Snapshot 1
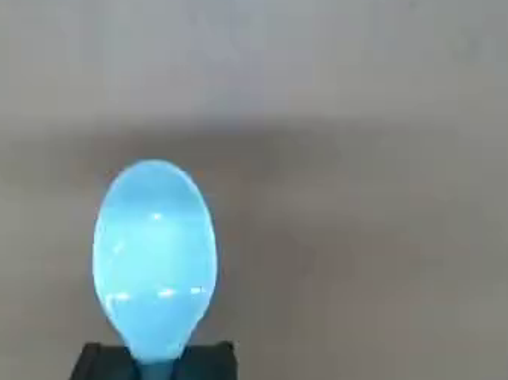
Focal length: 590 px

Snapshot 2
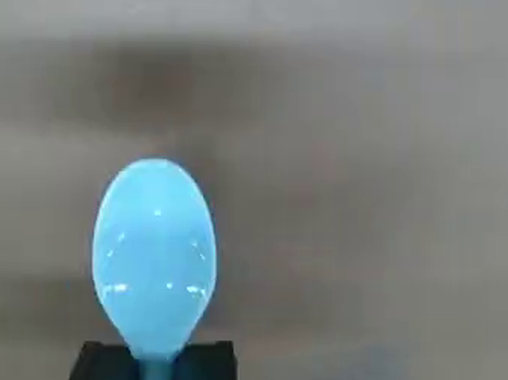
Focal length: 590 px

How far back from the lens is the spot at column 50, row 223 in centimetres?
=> 21.6 cm.
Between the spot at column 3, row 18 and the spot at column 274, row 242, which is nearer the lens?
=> The spot at column 3, row 18.
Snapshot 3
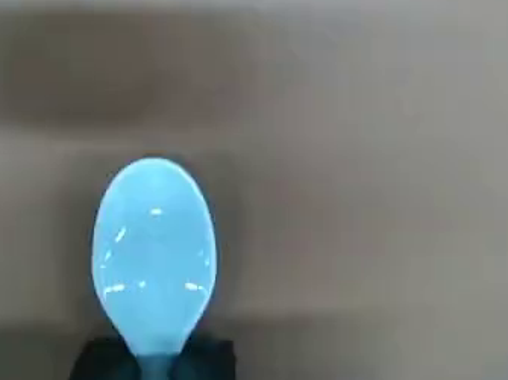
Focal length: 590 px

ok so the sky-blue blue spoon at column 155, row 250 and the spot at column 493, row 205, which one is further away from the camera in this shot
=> The spot at column 493, row 205.
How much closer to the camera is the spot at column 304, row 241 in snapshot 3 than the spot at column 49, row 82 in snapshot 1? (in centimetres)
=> 10.9 cm.
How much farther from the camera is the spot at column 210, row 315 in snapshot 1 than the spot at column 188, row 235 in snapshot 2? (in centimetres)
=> 15.9 cm.
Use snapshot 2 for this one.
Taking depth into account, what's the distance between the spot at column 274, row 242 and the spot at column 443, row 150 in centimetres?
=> 7.2 cm.
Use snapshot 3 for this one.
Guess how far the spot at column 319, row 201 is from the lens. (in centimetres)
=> 16.5 cm.
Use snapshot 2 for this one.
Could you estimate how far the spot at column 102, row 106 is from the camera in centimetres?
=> 20.8 cm.
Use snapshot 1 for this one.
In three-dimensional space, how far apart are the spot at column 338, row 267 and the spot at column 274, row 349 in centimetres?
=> 5.6 cm.
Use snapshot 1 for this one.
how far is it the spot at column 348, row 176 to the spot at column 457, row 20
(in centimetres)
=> 9.0 cm.
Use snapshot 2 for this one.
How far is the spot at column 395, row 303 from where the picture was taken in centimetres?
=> 24.0 cm.
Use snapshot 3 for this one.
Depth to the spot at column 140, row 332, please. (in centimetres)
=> 14.6 cm.
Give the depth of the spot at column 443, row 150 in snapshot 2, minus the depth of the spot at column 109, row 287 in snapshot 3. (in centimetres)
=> 8.1 cm.
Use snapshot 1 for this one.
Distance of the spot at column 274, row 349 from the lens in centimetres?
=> 31.7 cm.
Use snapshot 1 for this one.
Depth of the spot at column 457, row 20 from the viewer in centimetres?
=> 29.0 cm.
